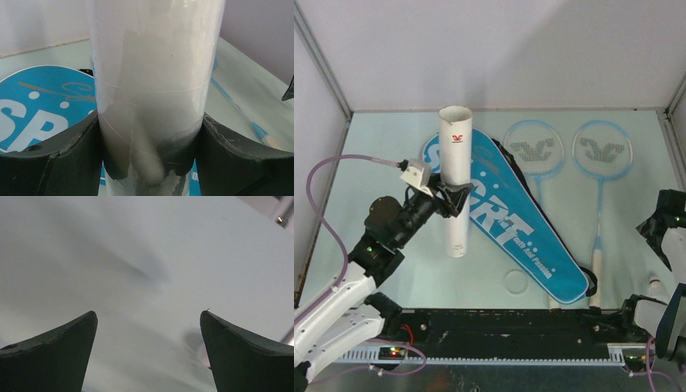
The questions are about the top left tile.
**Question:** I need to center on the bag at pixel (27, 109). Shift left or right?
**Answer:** left

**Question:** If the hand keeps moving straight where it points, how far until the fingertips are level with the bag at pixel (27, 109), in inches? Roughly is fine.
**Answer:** 6

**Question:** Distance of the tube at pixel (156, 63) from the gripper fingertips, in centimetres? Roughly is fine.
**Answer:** 8

